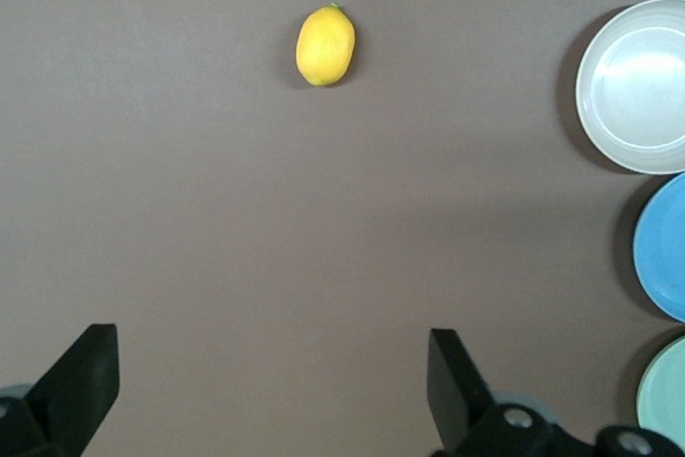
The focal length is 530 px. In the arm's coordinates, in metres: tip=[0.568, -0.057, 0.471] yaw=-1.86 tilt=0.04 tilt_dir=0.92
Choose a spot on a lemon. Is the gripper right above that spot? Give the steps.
Lemon: pixel (325, 41)
Spot straight below the gripper: (314, 178)
Error right in the image ≈ 0.016 m
Error up in the image ≈ 0.154 m
Image right, in the arm's axes = (cos(yaw), sin(yaw)) = (cos(-1.86), sin(-1.86)) = (-0.285, -0.958)
Image up, in the arm's axes = (-sin(yaw), cos(yaw)) = (0.958, -0.285)
Move = error right * image right + error up * image up = 0.016 * (-0.285, -0.958) + 0.154 * (0.958, -0.285) = (0.143, -0.059) m
Goal = tip + move = (0.568, -0.057) + (0.143, -0.059) = (0.711, -0.116) m
Distance to move = sqrt(0.143^2 + (-0.059)^2) = 0.155 m
Lined up (within 0.02 m)? 0.155 >= 0.02, so no
